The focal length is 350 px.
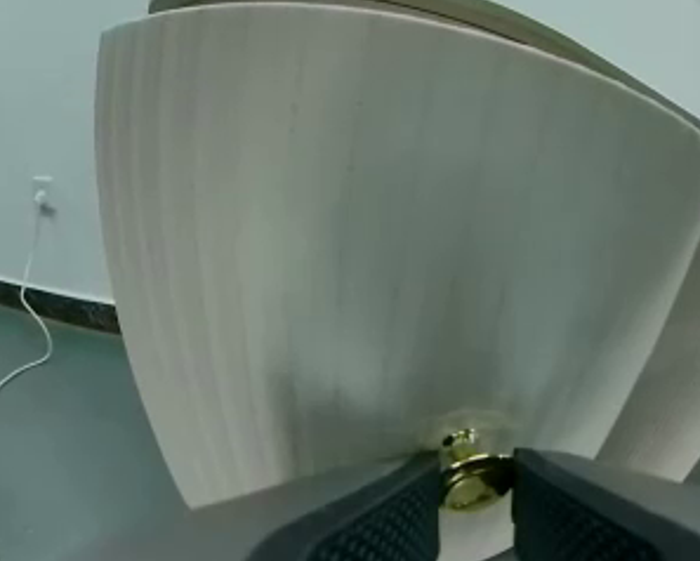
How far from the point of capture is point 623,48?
603mm

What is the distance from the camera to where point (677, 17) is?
0.525m

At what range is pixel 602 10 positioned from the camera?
0.584 m

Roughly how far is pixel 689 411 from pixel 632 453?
0.158 meters

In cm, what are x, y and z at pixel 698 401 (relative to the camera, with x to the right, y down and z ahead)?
(67.3, 26.2, 46.1)

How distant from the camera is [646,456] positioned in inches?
20.99

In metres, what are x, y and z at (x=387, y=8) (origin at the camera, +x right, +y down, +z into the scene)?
(0.012, -0.160, 0.182)

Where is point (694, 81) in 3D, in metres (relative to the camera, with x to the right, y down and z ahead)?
(0.872, -0.566, 0.573)

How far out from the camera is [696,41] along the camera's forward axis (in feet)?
1.739

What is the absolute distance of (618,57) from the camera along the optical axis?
24.23 inches

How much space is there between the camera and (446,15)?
0.179 metres

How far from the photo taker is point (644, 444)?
21.04 inches

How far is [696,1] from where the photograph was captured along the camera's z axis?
487 millimetres
